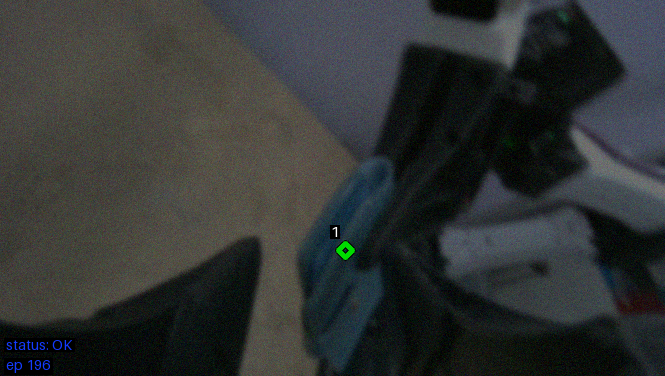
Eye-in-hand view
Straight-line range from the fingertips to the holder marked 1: 0.5in.
